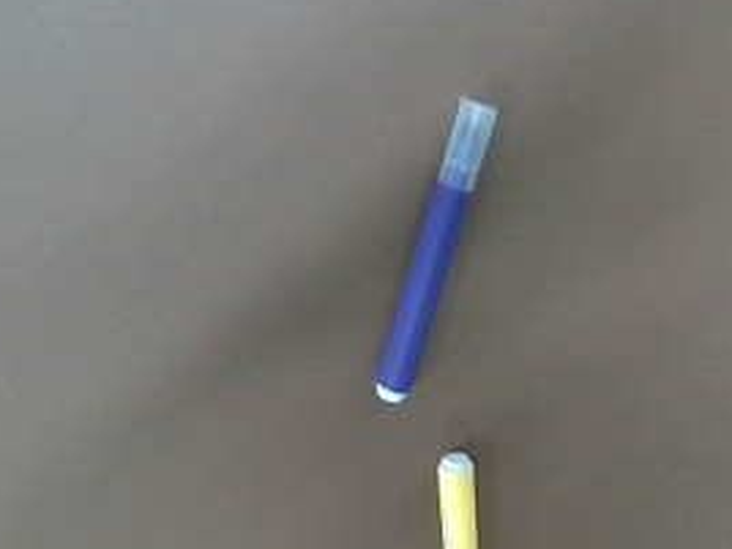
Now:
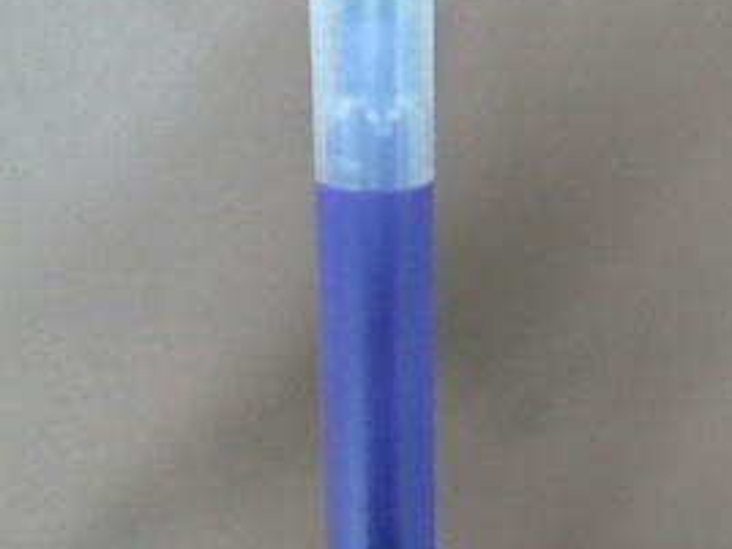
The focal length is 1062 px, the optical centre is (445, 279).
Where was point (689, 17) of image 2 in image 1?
[691, 3]
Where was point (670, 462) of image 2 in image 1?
[630, 291]
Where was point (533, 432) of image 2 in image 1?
[547, 254]
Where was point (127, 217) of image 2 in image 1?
[323, 64]
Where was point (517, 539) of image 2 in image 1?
[524, 324]
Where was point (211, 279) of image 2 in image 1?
[367, 114]
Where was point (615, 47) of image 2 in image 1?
[643, 14]
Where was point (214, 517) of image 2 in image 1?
[336, 271]
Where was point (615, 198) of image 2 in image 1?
[626, 109]
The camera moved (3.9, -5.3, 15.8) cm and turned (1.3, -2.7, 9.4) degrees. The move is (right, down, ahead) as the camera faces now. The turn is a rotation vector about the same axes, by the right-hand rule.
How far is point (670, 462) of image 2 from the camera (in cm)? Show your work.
Same point in image 1: (630, 291)
Lens distortion: small
Without the rotation = (630, 291) rotated by (-1.3, 2.7, -9.4) degrees = (683, 280)
Parallax in y = 280 − 462 = -182 px
Pixels from centre = 280 − 279 = 1 px
Depth = (focal length × move down − pixels from centre × move ahead) / parallax = (1062 × (-5.3) − 1 × 15.8) / (-182) = (-5628.6 − 15.8) / (-182) = -5644.4 / (-182) = 31.0 cm
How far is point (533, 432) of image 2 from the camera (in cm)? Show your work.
Same point in image 1: (547, 254)
Lens distortion: small
Without the rotation = (547, 254) rotated by (-1.3, 2.7, -9.4) degrees = (594, 257)
Parallax in y = 257 − 432 = -175 px
Pixels from centre = 257 − 279 = -22 px
Depth = (focal length × move down − pixels from centre × move ahead) / parallax = (1062 × (-5.3) − (-22) × 15.8) / (-175) = (-5628.6 − (-347.6)) / (-175) = -5281 / (-175) = 30.2 cm
